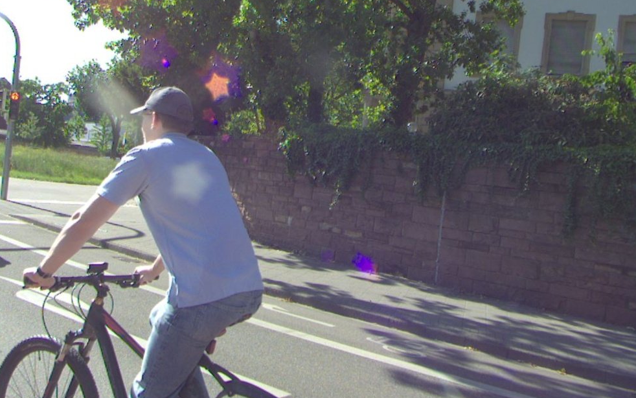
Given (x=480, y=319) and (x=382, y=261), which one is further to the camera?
(x=382, y=261)

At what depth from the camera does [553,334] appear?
8.64 metres

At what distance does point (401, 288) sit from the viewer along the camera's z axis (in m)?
10.9

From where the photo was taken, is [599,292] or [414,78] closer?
[599,292]

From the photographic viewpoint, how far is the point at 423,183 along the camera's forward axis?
1156 centimetres

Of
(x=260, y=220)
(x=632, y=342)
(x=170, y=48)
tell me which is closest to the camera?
(x=260, y=220)

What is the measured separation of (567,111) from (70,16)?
10306mm

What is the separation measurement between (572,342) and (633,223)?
235 cm

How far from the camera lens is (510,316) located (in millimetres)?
9615

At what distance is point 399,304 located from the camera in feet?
30.7

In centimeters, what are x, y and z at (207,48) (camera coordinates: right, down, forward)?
(-334, -436, 1906)

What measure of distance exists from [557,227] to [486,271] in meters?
1.32

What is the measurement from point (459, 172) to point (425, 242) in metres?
1.36

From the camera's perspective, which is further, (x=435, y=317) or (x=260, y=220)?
(x=435, y=317)

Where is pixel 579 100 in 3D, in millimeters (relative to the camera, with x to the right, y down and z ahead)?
(4258, -1550, 10871)

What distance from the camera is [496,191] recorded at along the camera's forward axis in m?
10.9

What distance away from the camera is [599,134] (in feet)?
34.6

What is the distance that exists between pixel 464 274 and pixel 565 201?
2013mm

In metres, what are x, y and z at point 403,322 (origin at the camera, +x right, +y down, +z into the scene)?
(1.09, 1.52, 8.35)

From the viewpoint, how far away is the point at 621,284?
980 cm

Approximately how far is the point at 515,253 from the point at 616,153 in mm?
2092

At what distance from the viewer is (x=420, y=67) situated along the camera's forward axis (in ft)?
57.3

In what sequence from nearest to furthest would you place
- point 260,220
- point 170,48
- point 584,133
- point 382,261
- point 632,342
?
point 260,220
point 632,342
point 584,133
point 382,261
point 170,48
